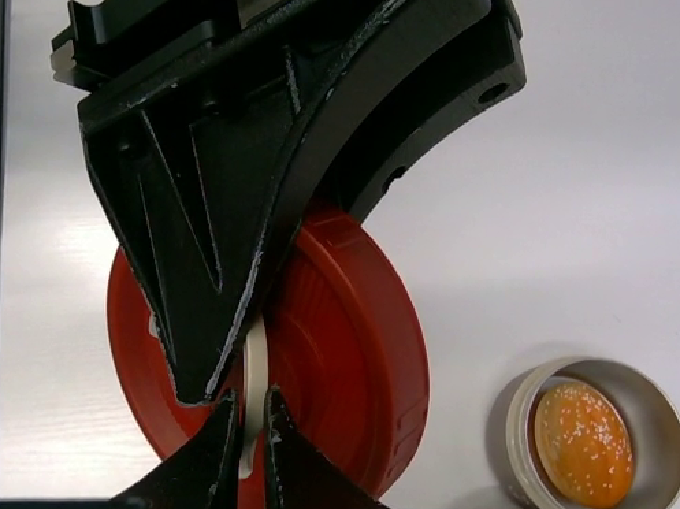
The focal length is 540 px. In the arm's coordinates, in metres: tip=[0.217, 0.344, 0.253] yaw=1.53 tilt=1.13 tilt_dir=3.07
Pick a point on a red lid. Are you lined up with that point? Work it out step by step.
Red lid: pixel (353, 352)
Spot straight below the gripper: (232, 443)
Offset right in the picture ≈ 0.024 m
Offset up in the picture ≈ 0.010 m
Picture right, in the arm's axes = (cos(yaw), sin(yaw)) = (cos(1.53), sin(1.53)) = (0.041, 0.999)
Picture up, in the arm's axes = (-sin(yaw), cos(yaw)) = (-0.999, 0.041)
Move = offset right * picture right + offset up * picture up = 0.024 * (0.041, 0.999) + 0.010 * (-0.999, 0.041) = (-0.009, 0.024) m
Goal = tip + move = (0.217, 0.344) + (-0.009, 0.024) = (0.208, 0.368) m
Length of the move = sqrt((-0.009)^2 + 0.024^2) = 0.026 m
Lined up (within 0.02 m)? 0.026 >= 0.02, so no
